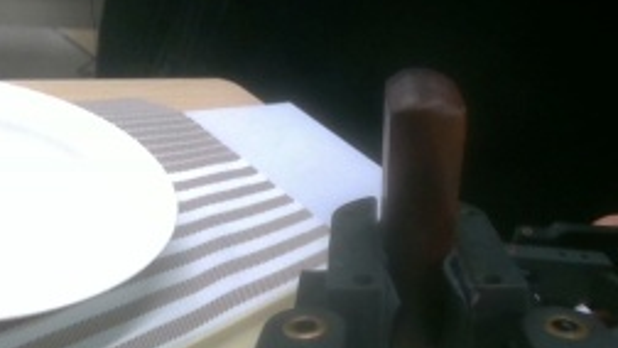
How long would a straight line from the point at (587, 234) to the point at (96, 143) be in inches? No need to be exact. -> 12 inches
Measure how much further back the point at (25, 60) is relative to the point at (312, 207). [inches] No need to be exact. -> 43 inches
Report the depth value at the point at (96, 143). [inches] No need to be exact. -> 14 inches
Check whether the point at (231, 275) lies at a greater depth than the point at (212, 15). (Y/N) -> N
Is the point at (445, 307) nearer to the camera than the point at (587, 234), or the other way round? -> the point at (445, 307)
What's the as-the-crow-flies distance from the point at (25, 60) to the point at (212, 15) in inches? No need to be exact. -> 24 inches
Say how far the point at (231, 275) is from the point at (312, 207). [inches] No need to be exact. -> 5 inches
